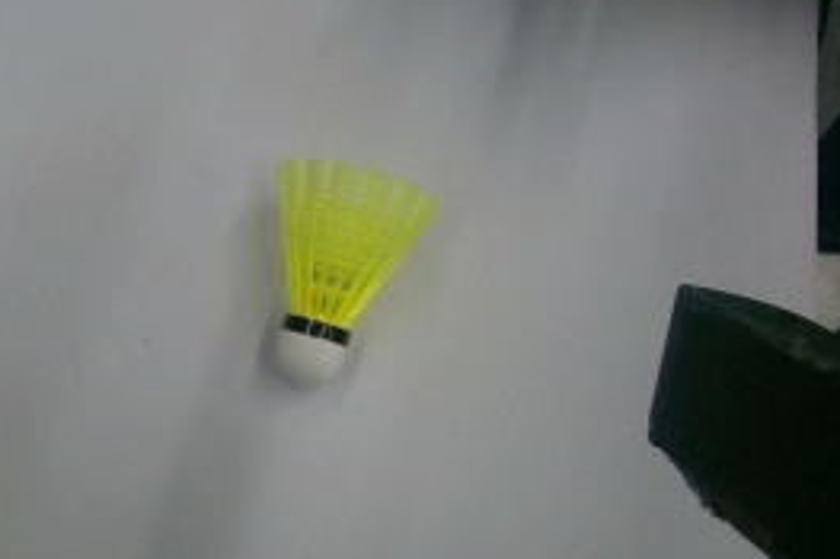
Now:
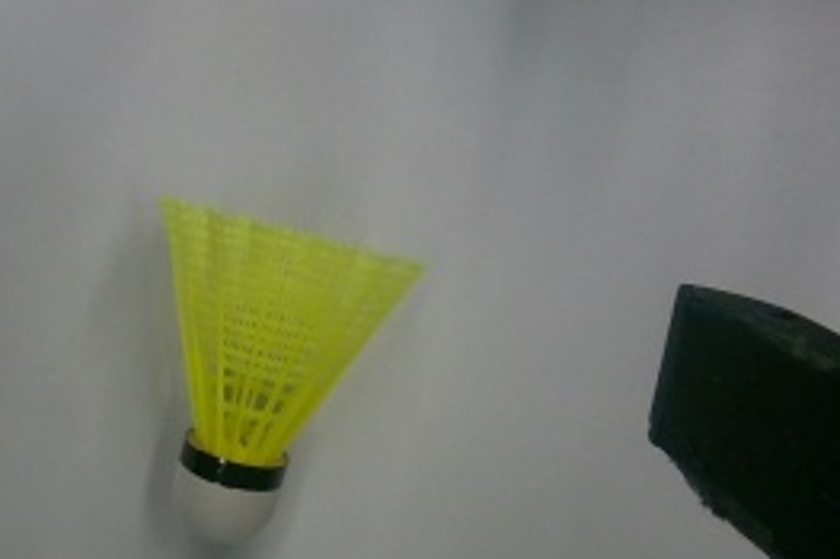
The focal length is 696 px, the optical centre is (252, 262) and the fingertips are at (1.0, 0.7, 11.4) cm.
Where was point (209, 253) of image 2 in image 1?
[307, 185]
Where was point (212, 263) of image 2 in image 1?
[309, 191]
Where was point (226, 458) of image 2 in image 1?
[313, 318]
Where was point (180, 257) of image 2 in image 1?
[287, 191]
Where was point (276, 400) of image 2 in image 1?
[345, 280]
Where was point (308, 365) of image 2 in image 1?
[367, 256]
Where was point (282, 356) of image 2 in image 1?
[351, 249]
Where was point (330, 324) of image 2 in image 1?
[382, 233]
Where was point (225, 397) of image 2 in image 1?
[313, 278]
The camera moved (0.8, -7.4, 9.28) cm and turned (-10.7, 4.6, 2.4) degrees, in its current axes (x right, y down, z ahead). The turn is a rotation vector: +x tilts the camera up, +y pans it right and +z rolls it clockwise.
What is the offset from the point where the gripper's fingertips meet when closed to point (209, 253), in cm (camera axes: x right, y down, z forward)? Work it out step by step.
In image 1: (307, 185)
Lens distortion: small
With the camera's turn undone = (307, 185) rotated by (10.7, -4.6, -2.4) degrees = (246, 48)
Shift in y = 48 - 253 = -205 px
Pixels from centre = 48 - 262 = -214 px
Depth = (focal length * move down - pixels from centre * move ahead) / shift = (696 * (-7.4) - (-214) * 9.28) / (-205) = (-5150.4 - (-1985.92)) / (-205) = -3164.48 / (-205) = 15.4 cm
Right of the camera = (x - centre x) * depth / focal length = (209 - 252) * 15.4 / 696 = -1.0 cm
Down from the camera = (y - centre y) * depth / focal length = (253 - 262) * 15.4 / 696 = -0.2 cm
From the fingertips = (right, down, depth) - fingertips = (-1.0, -0.2, 15.4) - (1.0, 0.7, 11.4) = (-2.0, -0.9, 4.0) cm
Would closing now pinch that exact spot? no
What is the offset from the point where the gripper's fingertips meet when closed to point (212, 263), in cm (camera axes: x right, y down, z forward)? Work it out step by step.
In image 1: (309, 191)
Lens distortion: small
With the camera's turn undone = (309, 191) rotated by (10.7, -4.6, -2.4) degrees = (248, 55)
Shift in y = 55 - 263 = -208 px
Pixels from centre = 55 - 262 = -207 px
Depth = (focal length * move down - pixels from centre * move ahead) / shift = (696 * (-7.4) - (-207) * 9.28) / (-208) = (-5150.4 - (-1920.96)) / (-208) = -3229.44 / (-208) = 15.5 cm
Right of the camera = (x - centre x) * depth / focal length = (212 - 252) * 15.5 / 696 = -0.9 cm
Down from the camera = (y - centre y) * depth / focal length = (263 - 262) * 15.5 / 696 = 0.0 cm
From the fingertips = (right, down, depth) - fingertips = (-0.9, 0.0, 15.5) - (1.0, 0.7, 11.4) = (-1.9, -0.7, 4.1) cm
Would closing now pinch that exact spot? no
